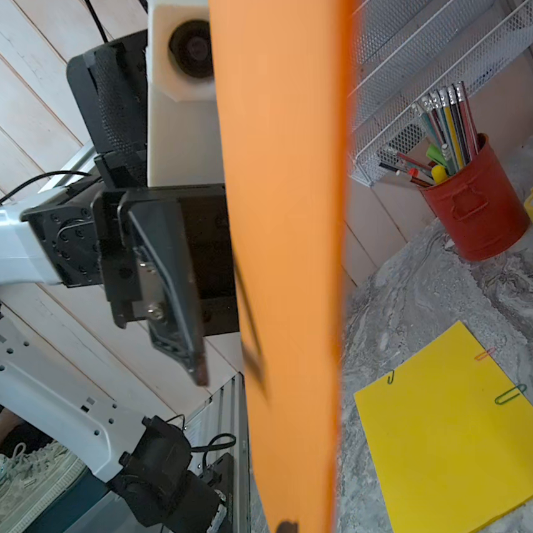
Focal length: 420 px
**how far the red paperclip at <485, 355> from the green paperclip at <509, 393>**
5.6 cm

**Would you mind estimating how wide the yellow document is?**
15.0 cm

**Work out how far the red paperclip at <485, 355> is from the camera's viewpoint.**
42.2 cm

